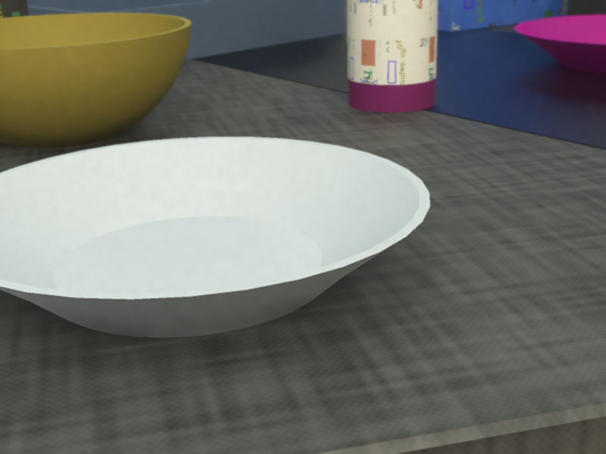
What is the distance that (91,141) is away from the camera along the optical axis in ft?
1.372

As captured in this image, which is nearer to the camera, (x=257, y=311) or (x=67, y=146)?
(x=257, y=311)

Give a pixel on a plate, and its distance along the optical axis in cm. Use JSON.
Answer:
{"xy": [197, 230], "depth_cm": 28.9}

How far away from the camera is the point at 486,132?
0.420m

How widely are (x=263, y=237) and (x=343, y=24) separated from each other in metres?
0.528

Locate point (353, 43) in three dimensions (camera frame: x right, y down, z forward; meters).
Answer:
(0.027, -0.100, 0.465)

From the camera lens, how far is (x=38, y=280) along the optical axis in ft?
0.806

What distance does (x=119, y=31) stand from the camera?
48.5cm

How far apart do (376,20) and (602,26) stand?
10.83 inches

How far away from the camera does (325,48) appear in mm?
689

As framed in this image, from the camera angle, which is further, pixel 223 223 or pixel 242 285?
pixel 223 223

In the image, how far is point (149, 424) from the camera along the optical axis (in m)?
0.186

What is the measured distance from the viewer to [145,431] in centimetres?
18.4

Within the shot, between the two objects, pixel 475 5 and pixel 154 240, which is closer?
pixel 154 240

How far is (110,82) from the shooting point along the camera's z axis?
1.255ft

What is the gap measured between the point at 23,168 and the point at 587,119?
284mm

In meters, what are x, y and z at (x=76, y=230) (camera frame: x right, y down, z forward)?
(-0.075, 0.001, 0.284)

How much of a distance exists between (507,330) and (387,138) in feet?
0.672
